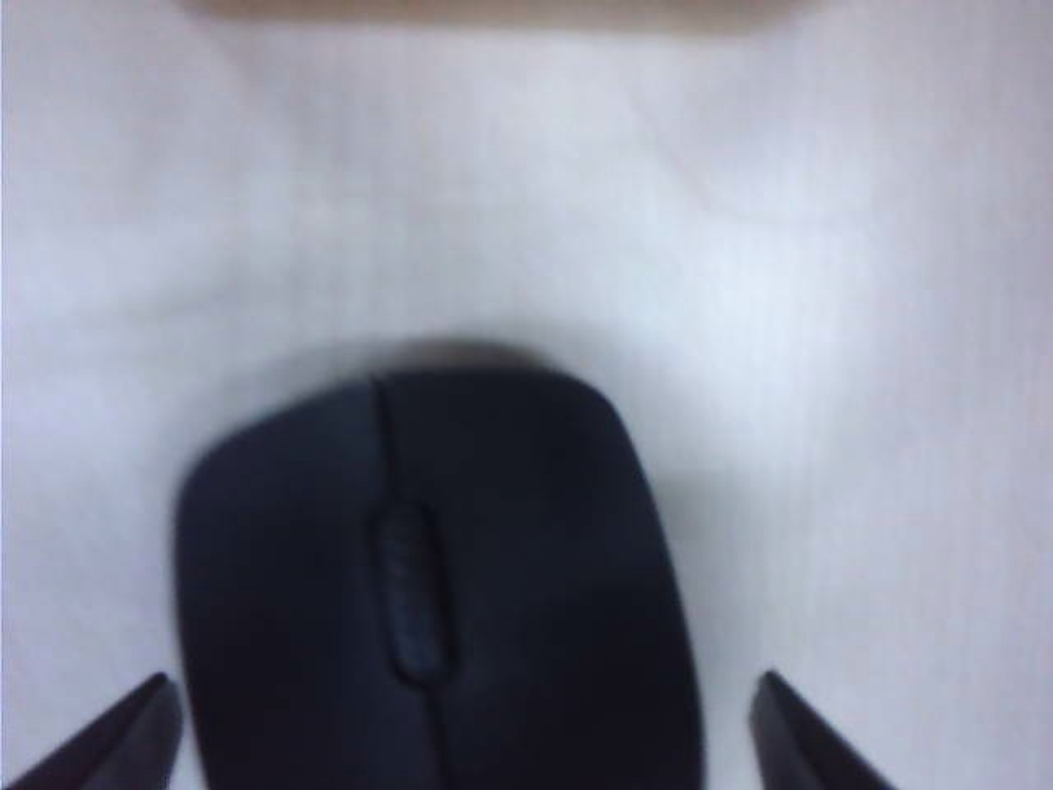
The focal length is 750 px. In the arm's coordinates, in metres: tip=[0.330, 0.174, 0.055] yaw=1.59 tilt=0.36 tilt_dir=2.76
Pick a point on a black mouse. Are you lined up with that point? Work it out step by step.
Black mouse: pixel (430, 601)
Going straight down, the gripper lands at: (466, 683)
Gap right in the image ≈ -0.005 m
Gap up in the image ≈ 0.016 m
Image right, in the arm's axes = (cos(yaw), sin(yaw)) = (cos(1.59), sin(1.59)) = (-0.019, 1.000)
Image up, in the arm's axes = (-sin(yaw), cos(yaw)) = (-1.000, -0.019)
Move = gap right × image right + gap up × image up = -0.005 × (-0.019, 1.000) + 0.016 × (-1.000, -0.019) = (-0.016, -0.005) m
Goal = tip + move = (0.330, 0.174) + (-0.016, -0.005) = (0.314, 0.169) m
Distance to move = √((-0.016)² + (-0.005)²) = 0.017 m
Lined up (within 0.02 m)? 0.017 < 0.02, so yes
